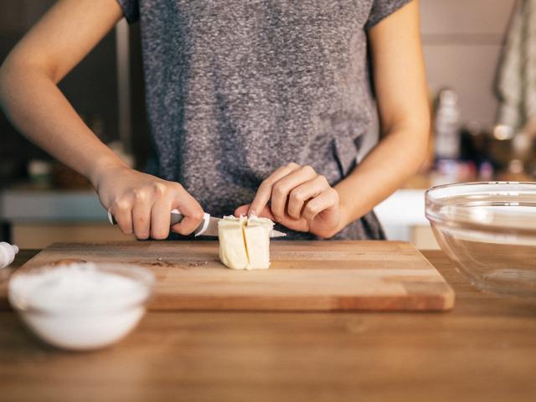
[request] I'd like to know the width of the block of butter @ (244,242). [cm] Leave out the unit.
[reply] 6.4
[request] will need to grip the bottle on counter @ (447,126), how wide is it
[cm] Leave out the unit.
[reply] 6.0
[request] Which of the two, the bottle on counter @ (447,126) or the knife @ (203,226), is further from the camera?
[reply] bottle on counter
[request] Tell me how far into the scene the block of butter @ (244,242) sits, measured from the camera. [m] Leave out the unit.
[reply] 1.012
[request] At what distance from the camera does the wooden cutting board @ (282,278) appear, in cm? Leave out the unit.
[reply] 99.8
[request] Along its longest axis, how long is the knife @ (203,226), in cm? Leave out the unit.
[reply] 20.6
